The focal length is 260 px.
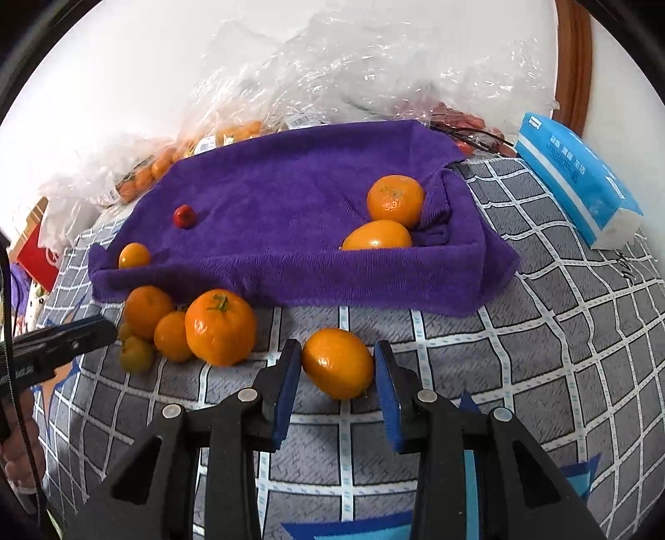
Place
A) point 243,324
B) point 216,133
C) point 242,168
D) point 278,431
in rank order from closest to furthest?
point 278,431, point 243,324, point 242,168, point 216,133

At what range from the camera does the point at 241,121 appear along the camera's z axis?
1.026 feet

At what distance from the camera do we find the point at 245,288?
0.149 metres

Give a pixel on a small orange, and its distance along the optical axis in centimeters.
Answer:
(338, 361), 10.6 centimeters

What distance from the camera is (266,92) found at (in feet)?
0.927

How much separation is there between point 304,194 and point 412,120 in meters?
0.153

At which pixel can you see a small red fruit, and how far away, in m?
[185, 216], 0.216 m

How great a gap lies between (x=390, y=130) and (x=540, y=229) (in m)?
0.185

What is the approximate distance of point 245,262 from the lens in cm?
13.9

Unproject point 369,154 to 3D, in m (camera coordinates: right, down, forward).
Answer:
(0.034, -0.140, 0.254)

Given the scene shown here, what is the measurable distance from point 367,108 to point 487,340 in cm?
28.5

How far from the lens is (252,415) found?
0.070 meters

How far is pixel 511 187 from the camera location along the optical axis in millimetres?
197

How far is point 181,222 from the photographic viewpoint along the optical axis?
21.6 centimetres

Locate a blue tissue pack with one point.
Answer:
(577, 178)

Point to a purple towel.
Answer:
(290, 187)

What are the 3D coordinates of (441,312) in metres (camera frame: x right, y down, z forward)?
(0.059, 0.017, 0.138)

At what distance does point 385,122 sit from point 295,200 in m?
0.140

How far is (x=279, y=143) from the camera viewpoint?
0.873 ft

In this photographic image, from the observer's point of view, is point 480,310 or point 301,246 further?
point 301,246

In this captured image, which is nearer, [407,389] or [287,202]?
[407,389]

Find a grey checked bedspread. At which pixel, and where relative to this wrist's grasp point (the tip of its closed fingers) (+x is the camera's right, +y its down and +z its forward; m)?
[540,353], offset (0.112, 0.003, -0.024)
